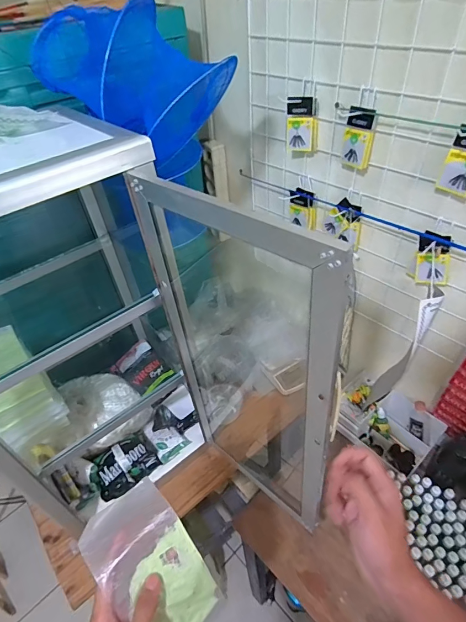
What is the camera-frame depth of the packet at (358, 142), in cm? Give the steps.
Edge pixels: (364, 108), (353, 169)
Real span across the line of sight ≈ 10.8 cm
Span in the image = √((364 − 353)² + (169 − 108)²) = 62 px
Focal length ≈ 370 px
Distance from the camera = focal length × real span ÷ span in the image = 370 × 10.8 ÷ 62 = 64.5 cm
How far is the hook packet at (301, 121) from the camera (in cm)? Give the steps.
Edge pixels: (302, 96), (302, 153)
Real span across the line of sight ≈ 10.7 cm
Span in the image = 153 − 96 = 57 px
Distance from the camera = focal length × real span ÷ span in the image = 370 × 10.7 ÷ 57 = 69.5 cm
